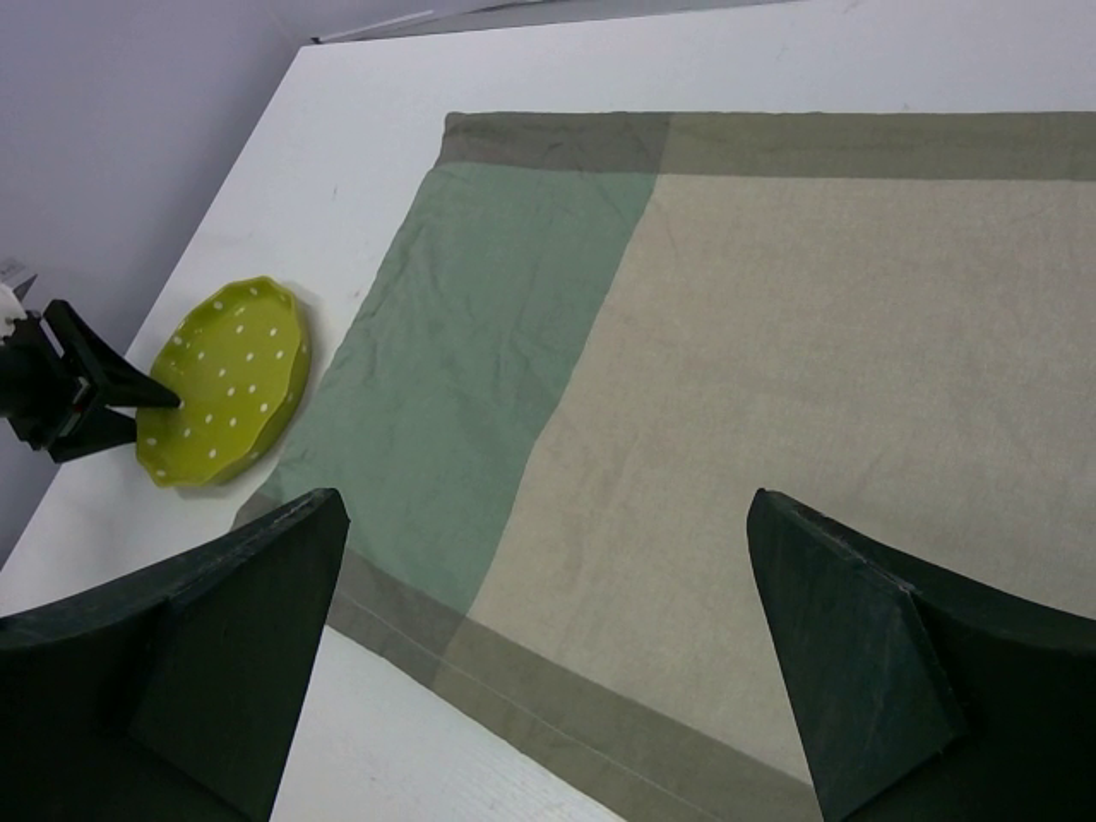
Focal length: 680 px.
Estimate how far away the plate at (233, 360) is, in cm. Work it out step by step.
Physical size ~ 19.2 cm
Opposite edges: (160, 484), (288, 291)
Size in the image = sqrt((288 - 160)**2 + (484 - 291)**2) = 232 px
Distance from the camera = focal length * physical size / size in the image = 680 * 19.2 / 232 = 56.3 cm
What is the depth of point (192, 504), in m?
0.549
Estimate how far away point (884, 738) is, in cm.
8.8
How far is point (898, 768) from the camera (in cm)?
8.4
